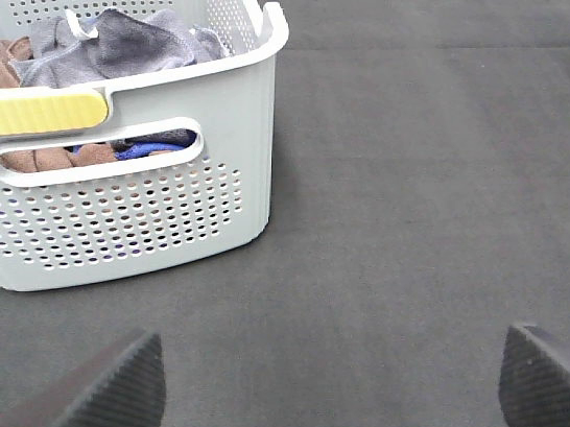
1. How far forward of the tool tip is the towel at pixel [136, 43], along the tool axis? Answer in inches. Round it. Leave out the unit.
16
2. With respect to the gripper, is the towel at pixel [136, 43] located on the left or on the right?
left
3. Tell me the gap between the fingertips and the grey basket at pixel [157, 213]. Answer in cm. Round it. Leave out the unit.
29
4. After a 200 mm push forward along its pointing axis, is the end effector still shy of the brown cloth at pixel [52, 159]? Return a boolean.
true
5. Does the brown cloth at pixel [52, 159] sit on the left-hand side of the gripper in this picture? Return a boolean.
true
